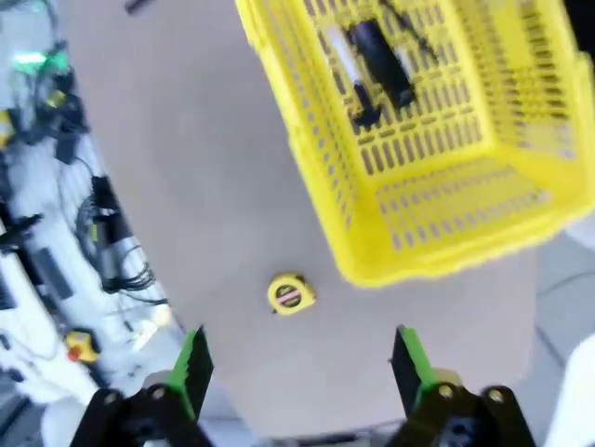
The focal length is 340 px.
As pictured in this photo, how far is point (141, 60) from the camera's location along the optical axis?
1.183 feet

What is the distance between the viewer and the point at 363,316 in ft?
1.449

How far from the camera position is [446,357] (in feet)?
1.476

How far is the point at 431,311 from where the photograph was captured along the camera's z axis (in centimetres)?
42.6

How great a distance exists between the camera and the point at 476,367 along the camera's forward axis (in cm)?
45.6

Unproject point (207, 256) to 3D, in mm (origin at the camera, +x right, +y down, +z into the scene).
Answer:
(-112, 30, 447)

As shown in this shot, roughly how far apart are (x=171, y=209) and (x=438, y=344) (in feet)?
1.373

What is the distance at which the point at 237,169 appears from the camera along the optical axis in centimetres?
39.5

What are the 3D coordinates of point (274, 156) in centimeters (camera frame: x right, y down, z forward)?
(-1.9, -8.9, 38.1)

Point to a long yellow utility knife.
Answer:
(343,58)

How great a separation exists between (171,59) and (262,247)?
26.2 centimetres

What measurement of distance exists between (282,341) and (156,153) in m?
0.315

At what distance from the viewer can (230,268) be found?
44.8 cm

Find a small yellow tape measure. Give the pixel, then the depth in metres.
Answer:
[289, 294], 0.426 metres

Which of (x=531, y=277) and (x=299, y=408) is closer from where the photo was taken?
(x=531, y=277)

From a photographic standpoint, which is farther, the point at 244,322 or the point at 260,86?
the point at 244,322

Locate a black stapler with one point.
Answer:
[381,60]

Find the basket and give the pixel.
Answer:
[437, 177]

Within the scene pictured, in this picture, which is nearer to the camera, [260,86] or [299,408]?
[260,86]

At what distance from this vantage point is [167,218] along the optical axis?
1.433 ft

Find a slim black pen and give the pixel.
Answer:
(403, 18)

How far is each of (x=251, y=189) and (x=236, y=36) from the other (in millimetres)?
182
